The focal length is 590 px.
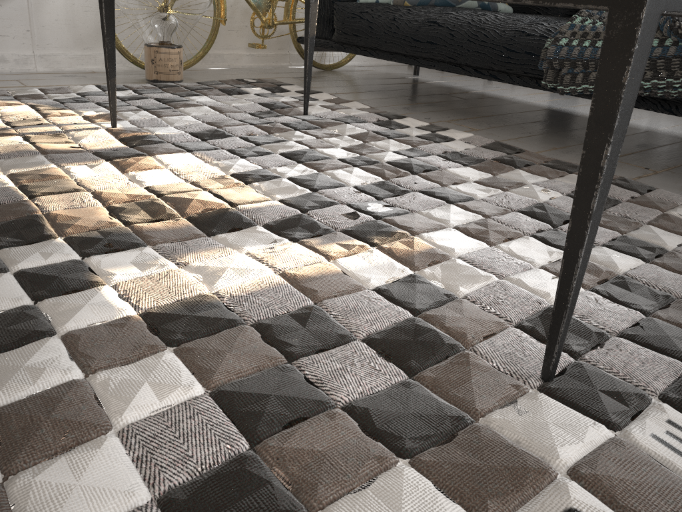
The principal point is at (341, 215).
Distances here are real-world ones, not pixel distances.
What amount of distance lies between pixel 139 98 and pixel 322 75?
1348 millimetres

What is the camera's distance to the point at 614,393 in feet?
2.28

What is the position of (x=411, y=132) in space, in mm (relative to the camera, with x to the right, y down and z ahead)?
(237, -281, 1986)

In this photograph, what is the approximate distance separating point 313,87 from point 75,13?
1141 mm

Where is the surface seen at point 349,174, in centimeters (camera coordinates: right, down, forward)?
(2, -10, 147)

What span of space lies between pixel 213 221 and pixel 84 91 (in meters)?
1.42

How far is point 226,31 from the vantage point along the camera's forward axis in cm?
323

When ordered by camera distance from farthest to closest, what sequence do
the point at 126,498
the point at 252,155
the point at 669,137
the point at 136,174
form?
the point at 669,137 → the point at 252,155 → the point at 136,174 → the point at 126,498

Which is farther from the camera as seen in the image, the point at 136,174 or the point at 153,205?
the point at 136,174

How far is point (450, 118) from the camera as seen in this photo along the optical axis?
2379 mm

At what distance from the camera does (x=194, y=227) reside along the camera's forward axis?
110 centimetres

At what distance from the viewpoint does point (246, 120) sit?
6.46 feet

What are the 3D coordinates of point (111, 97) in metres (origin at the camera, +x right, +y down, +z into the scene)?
(-0.65, -0.33, 1.67)

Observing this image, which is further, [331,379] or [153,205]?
[153,205]

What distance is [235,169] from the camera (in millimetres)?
1435

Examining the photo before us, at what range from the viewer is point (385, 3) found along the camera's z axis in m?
2.75

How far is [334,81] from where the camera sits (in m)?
3.10

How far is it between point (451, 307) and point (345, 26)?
2.06 m

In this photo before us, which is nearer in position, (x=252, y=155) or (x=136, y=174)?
(x=136, y=174)

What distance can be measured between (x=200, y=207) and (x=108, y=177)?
0.95ft

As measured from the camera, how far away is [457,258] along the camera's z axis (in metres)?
1.05

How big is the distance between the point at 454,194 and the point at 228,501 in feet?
3.28

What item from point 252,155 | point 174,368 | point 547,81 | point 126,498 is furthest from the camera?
point 547,81
